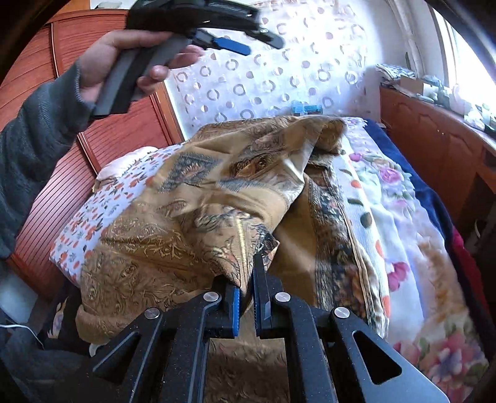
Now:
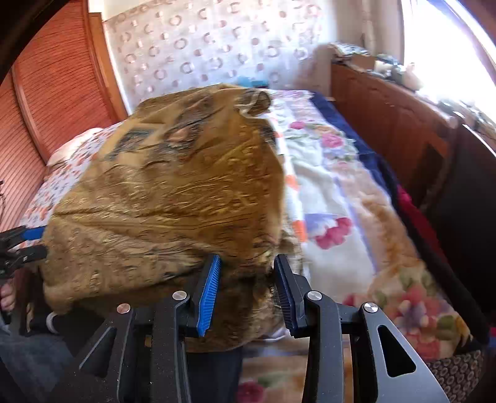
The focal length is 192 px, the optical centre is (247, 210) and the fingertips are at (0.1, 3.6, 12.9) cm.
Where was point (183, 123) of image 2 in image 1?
[250, 156]
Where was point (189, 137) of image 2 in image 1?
[257, 174]
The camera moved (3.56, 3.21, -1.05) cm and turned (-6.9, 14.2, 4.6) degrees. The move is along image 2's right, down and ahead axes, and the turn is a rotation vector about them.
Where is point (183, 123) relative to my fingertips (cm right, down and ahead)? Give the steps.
In image 1: (250, 156)
Lens distortion: too large to triangulate
Depth by eye ≈ 28.3 cm
Right of the camera ≈ -10.7 cm
Down from the camera ≈ -14.5 cm
Offset = (right, down, depth) - fingertips = (-10.7, -14.5, 28.3) - (0.1, 3.6, 12.9) = (-10.8, -18.1, 15.4) cm
Would closing now pinch that exact spot? no
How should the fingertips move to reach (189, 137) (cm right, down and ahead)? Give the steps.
In image 1: (257, 174)
Lens distortion: too large to triangulate
Depth by eye ≈ 24.5 cm
Right of the camera ≈ -8.1 cm
Down from the camera ≈ -10.2 cm
Offset = (right, down, depth) - fingertips = (-8.1, -10.2, 24.5) - (0.1, 3.6, 12.9) = (-8.2, -13.8, 11.6) cm
Would closing now pinch that exact spot? no
